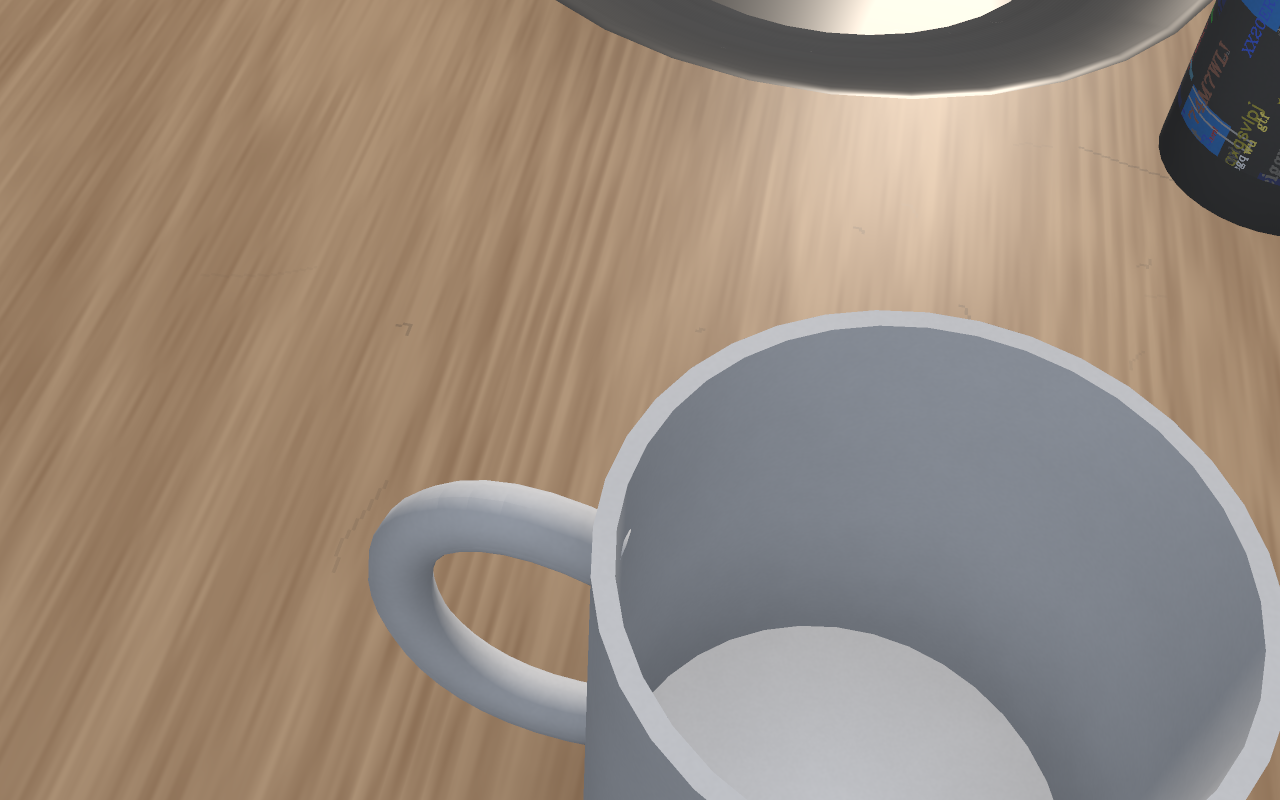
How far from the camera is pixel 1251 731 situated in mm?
161

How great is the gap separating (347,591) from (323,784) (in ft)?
0.13

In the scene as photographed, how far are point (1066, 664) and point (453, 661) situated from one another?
0.329 feet

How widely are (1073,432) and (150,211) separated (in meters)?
0.23

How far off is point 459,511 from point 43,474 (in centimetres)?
13.3

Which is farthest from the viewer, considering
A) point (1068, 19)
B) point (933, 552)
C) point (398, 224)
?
point (1068, 19)

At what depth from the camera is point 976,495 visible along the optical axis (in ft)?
0.73

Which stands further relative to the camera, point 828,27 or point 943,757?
point 828,27

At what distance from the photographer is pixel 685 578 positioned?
0.23 meters

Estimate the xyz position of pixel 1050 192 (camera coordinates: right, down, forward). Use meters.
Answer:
(0.103, -0.052, 0.351)

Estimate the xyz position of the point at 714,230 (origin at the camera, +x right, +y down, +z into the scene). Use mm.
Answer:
(18, -41, 337)

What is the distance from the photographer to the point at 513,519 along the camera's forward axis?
0.19m

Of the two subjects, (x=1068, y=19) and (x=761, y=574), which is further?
(x=1068, y=19)

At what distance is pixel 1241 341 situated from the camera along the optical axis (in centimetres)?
32.1

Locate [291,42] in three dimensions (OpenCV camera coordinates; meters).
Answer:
(-0.093, -0.096, 0.375)

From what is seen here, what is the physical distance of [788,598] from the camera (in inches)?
10.06

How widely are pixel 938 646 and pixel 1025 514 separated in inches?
1.85

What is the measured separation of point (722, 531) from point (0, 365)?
170 millimetres

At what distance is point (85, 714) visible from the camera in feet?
0.82

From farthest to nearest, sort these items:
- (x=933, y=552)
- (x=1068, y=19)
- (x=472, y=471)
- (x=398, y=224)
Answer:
1. (x=1068, y=19)
2. (x=398, y=224)
3. (x=472, y=471)
4. (x=933, y=552)

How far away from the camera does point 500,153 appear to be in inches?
13.81

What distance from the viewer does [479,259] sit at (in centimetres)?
32.7
